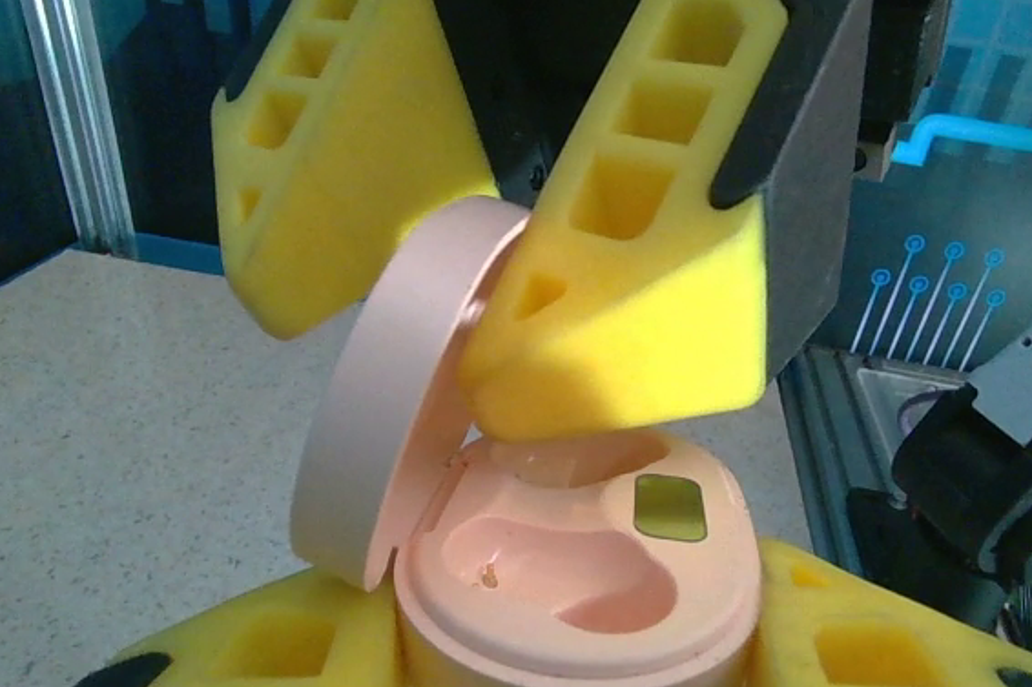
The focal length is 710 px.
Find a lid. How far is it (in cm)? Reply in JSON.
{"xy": [392, 420], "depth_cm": 6.7}
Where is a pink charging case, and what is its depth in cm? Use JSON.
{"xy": [578, 574], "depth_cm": 7.6}
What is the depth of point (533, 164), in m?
0.16
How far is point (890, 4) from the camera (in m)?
0.11
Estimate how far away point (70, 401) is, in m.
0.51
